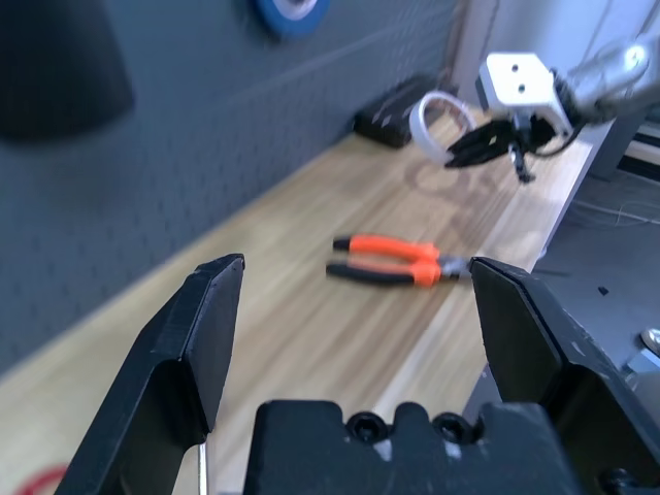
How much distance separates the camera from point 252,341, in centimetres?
Roughly 33.4 centimetres.

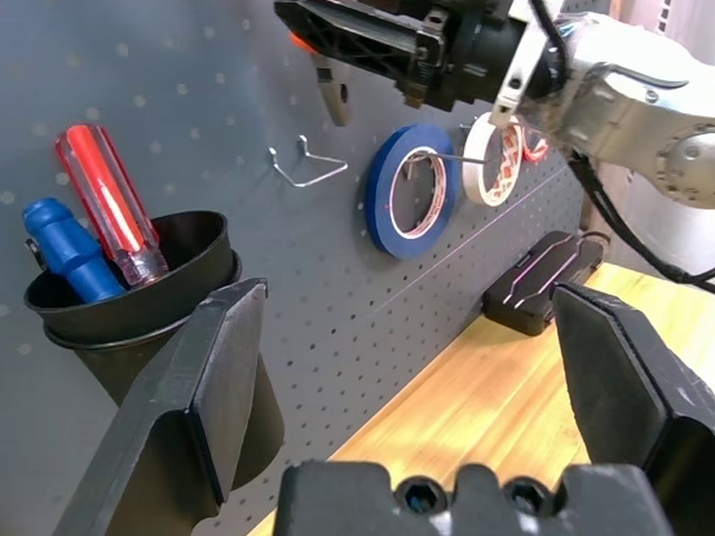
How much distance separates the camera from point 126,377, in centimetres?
Roughly 20.6 centimetres.

